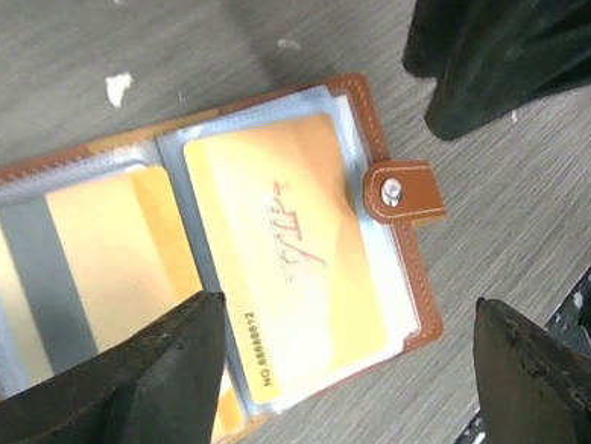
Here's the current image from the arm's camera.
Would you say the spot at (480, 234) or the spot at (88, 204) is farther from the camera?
The spot at (480, 234)
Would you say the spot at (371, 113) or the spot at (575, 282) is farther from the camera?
The spot at (575, 282)
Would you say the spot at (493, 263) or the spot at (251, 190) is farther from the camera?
The spot at (493, 263)
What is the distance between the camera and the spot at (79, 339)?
18.5 centimetres
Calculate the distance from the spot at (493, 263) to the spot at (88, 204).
18.2 centimetres
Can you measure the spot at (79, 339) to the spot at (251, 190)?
6.7 centimetres
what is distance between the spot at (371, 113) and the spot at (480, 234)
8.7 centimetres
